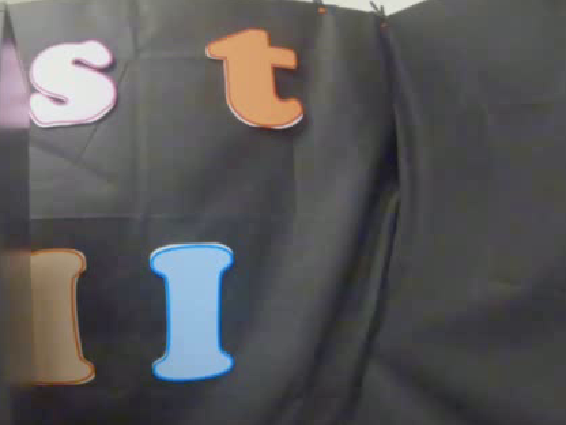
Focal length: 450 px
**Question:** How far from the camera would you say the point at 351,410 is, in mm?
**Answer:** 791 mm

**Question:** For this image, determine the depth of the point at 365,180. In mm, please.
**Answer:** 786 mm

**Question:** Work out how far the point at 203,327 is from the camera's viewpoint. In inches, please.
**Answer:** 28.1 in

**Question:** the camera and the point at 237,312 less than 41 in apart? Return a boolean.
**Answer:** true

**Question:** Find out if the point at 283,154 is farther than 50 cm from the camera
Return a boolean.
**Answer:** true

